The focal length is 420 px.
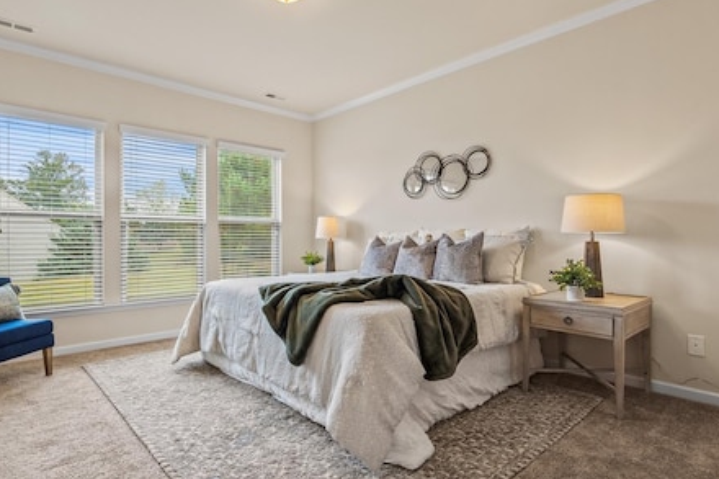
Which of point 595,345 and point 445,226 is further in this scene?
point 445,226

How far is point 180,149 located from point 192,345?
2271 millimetres

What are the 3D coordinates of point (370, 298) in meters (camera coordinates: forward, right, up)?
(2.47, 0.05, -0.34)

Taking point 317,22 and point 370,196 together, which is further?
point 370,196

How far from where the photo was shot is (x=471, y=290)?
9.73ft

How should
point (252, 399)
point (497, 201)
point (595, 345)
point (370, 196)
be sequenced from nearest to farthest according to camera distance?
1. point (252, 399)
2. point (595, 345)
3. point (497, 201)
4. point (370, 196)

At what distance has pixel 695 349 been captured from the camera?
9.52 ft

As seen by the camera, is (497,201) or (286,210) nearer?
(497,201)

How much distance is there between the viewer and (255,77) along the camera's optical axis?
4369 mm

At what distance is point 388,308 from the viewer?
2258mm

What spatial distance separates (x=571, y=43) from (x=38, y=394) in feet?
15.4

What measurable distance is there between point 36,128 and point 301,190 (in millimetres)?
2971

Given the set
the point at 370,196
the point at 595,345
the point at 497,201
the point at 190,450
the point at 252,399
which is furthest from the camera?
the point at 370,196

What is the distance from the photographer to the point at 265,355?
2.71m

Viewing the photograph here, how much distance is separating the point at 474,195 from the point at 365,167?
1531mm

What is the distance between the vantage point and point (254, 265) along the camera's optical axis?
5.21 m

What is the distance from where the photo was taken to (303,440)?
221cm

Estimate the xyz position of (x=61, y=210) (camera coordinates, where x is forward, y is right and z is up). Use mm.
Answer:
(3746, -2771, 271)

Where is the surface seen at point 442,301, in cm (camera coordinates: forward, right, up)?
(248, 47, -36)

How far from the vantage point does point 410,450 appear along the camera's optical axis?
2.03m

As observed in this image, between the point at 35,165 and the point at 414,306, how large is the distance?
142 inches

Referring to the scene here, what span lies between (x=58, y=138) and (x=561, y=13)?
4401 mm

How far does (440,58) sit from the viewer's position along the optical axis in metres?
4.03
